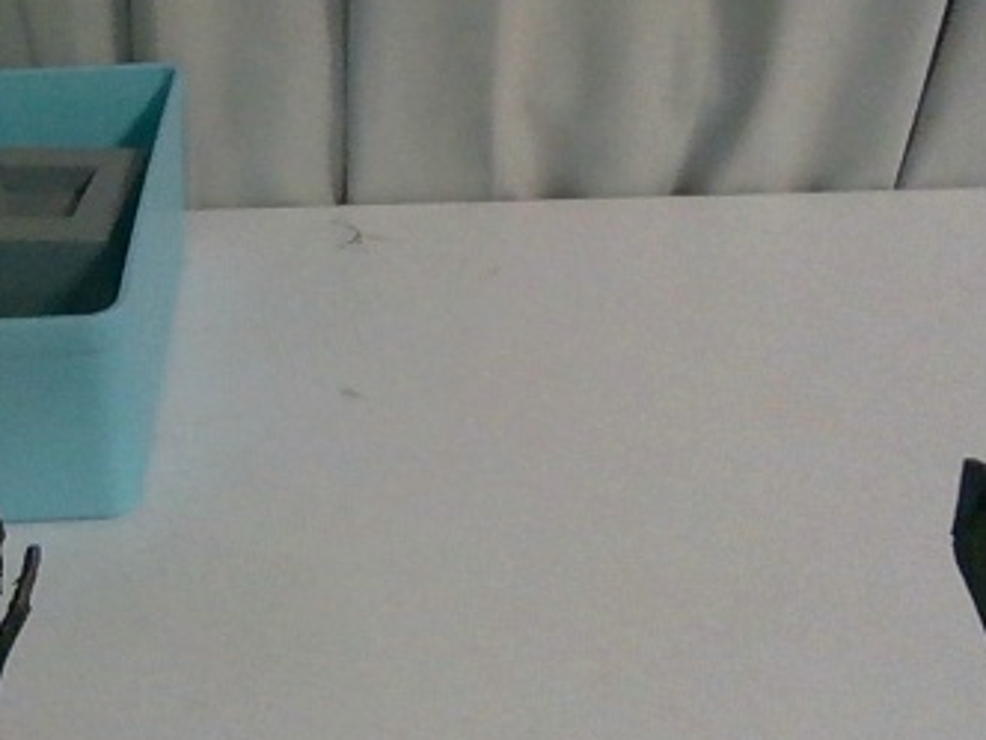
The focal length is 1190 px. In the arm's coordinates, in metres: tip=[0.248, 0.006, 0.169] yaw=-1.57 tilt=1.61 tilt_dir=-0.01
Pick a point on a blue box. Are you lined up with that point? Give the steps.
Blue box: pixel (43, 432)
Spot straight below the gripper: below the picture
Offset right in the picture: about -0.124 m
Offset up in the picture: about 0.282 m
Picture right, in the arm's axes = (cos(yaw), sin(yaw)) = (cos(-1.57), sin(-1.57)) = (0.001, -1.000)
Picture up, in the arm's axes = (-sin(yaw), cos(yaw)) = (1.000, 0.001)
Move = offset right * picture right + offset up * picture up = -0.124 * (0.001, -1.000) + 0.282 * (1.000, 0.001) = (0.282, 0.124) m
New position = tip + move = (0.248, 0.006) + (0.282, 0.124) = (0.530, 0.130) m
Length of the move = sqrt(0.282^2 + 0.124^2) = 0.308 m
Lined up (within 0.02 m)? 0.308 >= 0.02, so no
